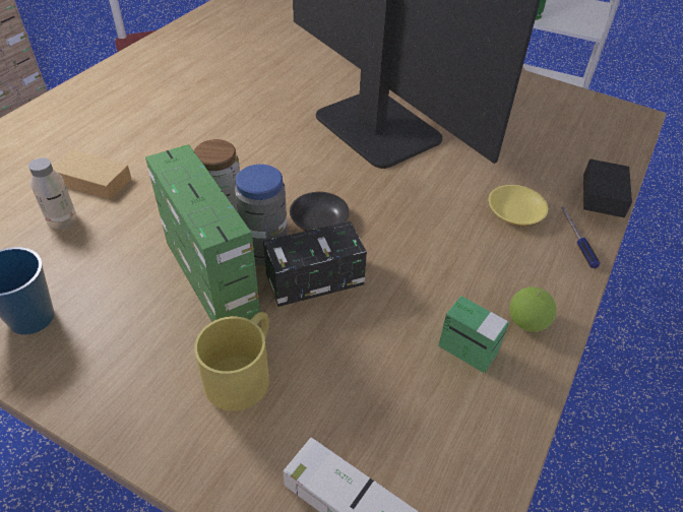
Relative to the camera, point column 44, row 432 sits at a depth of 29.9 in.
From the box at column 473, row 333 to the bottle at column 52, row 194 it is 25.7 in.
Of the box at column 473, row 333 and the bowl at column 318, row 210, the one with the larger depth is the bowl.
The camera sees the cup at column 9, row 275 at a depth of 33.1 in.
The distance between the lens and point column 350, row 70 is 53.3 in.
